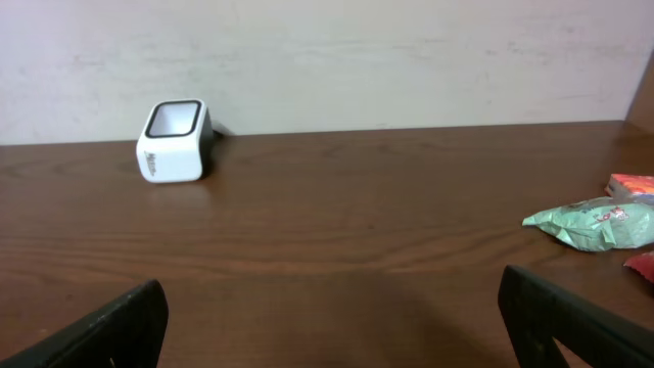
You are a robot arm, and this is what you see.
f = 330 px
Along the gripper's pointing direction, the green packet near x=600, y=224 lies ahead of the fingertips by 19.4cm.
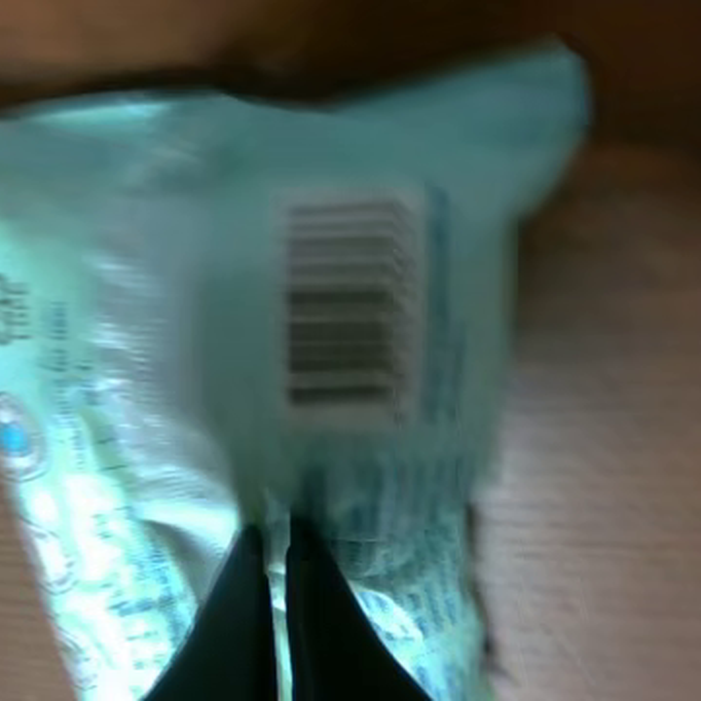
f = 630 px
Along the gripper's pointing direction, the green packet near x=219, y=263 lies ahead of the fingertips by 1.3cm.
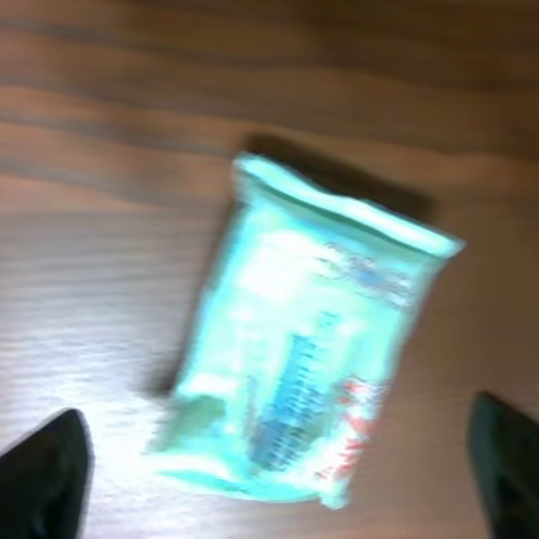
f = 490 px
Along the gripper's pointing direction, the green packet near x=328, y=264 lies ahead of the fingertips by 8.6cm.
